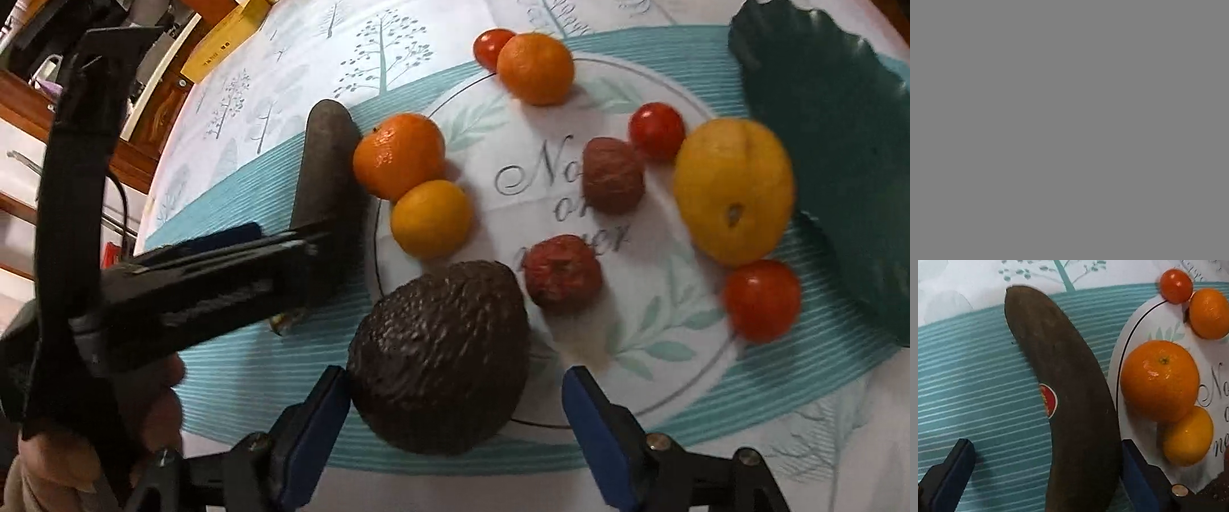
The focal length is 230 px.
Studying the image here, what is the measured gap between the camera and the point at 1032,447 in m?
0.123

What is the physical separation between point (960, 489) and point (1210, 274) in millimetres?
278

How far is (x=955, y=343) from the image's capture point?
0.426 ft

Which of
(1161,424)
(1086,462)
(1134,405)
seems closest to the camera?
(1086,462)

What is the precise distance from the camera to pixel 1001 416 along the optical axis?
124 mm

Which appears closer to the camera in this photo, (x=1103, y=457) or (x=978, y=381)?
(x=1103, y=457)

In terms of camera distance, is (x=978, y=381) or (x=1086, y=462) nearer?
(x=1086, y=462)

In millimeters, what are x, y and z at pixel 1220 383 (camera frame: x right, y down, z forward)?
(117, -2, 158)

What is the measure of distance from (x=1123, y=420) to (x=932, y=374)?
0.119 meters

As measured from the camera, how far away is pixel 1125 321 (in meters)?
0.155

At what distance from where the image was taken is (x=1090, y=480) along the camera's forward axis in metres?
0.096

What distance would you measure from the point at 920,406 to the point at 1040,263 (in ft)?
0.432

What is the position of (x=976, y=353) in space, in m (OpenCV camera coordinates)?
(-0.058, -0.020, 0.131)

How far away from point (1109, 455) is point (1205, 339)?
5.22 inches

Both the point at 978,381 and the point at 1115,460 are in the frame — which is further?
the point at 978,381

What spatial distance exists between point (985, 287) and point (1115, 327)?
0.094 m

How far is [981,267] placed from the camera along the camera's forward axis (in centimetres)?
14.8

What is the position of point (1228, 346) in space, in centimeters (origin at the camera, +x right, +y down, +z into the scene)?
(13.9, -3.3, 17.0)

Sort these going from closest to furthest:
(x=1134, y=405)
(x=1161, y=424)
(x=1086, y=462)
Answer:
(x=1086, y=462) < (x=1134, y=405) < (x=1161, y=424)

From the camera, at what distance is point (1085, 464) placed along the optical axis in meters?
0.096

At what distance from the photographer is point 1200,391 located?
15.2 cm

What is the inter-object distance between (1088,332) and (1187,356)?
0.064m

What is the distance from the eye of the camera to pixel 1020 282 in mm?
149
